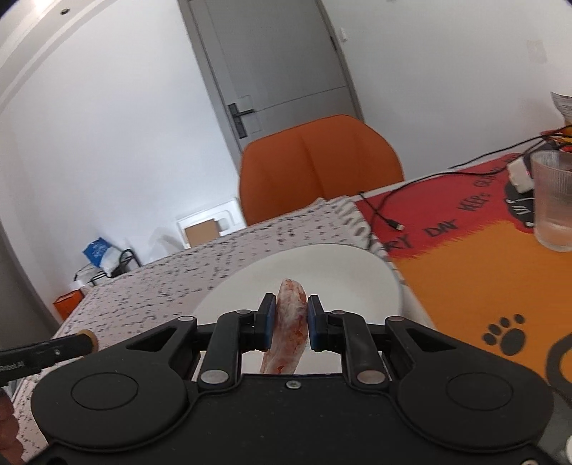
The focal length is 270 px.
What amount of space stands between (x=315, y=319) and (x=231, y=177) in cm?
167.6

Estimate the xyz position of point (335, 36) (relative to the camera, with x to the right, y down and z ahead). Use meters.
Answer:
(0.262, -1.265, 1.326)

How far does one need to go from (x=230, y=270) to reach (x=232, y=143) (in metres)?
1.374

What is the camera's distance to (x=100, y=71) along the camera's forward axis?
124.6cm

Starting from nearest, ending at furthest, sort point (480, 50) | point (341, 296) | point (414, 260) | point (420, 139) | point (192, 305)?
point (341, 296)
point (414, 260)
point (192, 305)
point (480, 50)
point (420, 139)

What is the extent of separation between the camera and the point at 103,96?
4.361 ft

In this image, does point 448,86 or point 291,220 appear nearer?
point 291,220

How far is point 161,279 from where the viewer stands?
449 mm

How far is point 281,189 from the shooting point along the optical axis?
73.8cm

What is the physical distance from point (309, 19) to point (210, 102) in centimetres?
84.7

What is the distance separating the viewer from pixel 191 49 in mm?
1307

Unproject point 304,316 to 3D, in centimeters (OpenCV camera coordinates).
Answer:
(0.5, 3.7, 12.2)

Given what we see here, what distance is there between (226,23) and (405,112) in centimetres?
123.4

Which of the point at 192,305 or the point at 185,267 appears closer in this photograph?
the point at 192,305

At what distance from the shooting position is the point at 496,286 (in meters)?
0.201

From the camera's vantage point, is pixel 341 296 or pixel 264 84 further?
pixel 264 84

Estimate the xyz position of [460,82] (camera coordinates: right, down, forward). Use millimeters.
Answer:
(512, -475, 600)

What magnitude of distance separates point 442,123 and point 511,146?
13.98 inches

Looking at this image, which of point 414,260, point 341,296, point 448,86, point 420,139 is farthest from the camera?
point 420,139

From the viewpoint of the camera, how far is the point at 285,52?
1.374 meters

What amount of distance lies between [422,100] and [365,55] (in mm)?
515

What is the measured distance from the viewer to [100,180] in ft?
5.134

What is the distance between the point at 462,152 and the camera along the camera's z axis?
758mm
